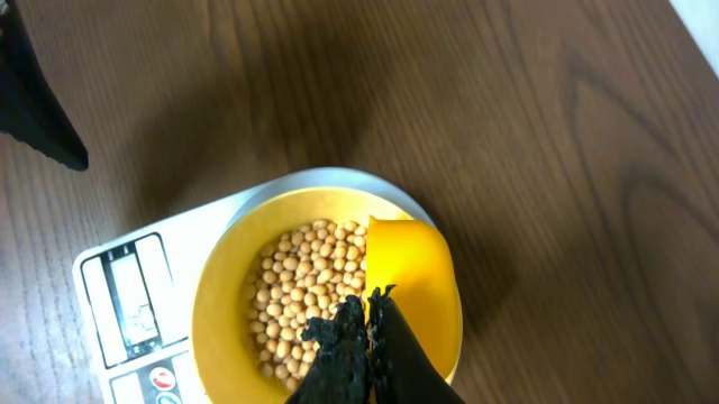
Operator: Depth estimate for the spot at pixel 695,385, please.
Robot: 0.242 meters
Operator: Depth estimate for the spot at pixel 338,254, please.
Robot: 0.191 meters
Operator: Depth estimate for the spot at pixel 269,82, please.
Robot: 0.267 meters
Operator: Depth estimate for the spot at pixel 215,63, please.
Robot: 0.268 meters
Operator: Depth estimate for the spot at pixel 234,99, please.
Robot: 0.264 meters
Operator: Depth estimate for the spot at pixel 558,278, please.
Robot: 0.251 meters
